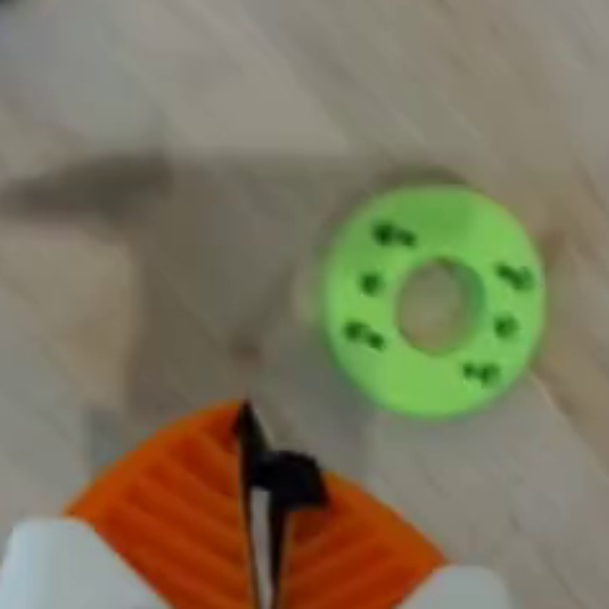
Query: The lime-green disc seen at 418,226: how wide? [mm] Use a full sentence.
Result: For the lime-green disc seen at 418,226, the width is 87 millimeters.
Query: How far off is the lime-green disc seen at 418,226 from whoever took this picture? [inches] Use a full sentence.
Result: The lime-green disc seen at 418,226 sits 14 inches from the camera.
